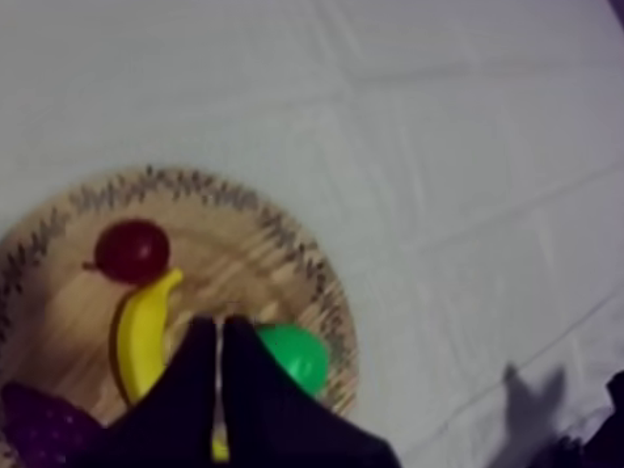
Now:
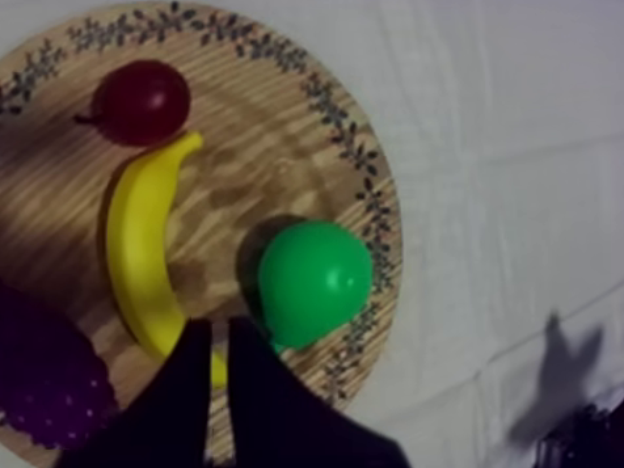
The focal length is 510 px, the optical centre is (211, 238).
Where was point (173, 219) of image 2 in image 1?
[167, 335]
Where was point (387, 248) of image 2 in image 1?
[342, 337]
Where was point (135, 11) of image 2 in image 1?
[119, 177]
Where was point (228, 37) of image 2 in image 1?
[194, 190]
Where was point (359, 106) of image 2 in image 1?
[305, 228]
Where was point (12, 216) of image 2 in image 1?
[42, 343]
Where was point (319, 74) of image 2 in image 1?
[268, 208]
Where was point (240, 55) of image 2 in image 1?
[205, 203]
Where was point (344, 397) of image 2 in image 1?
hidden
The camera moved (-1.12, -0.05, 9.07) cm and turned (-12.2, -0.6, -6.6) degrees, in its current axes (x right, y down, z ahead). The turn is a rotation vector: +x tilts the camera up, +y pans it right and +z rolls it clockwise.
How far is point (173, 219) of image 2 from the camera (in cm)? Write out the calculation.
In image 1: (167, 335)
Lens distortion: small
Corrected for the turn = (167, 335) rotated by (12.2, 0.6, 6.6) degrees = (169, 220)
Parallax in x = 169 - 173 = -4 px, too small to triangulate
Depth ≈ 31.6 cm
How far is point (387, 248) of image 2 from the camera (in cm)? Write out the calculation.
In image 1: (342, 337)
Lens distortion: too large to triangulate
Depth ≈ 34.2 cm
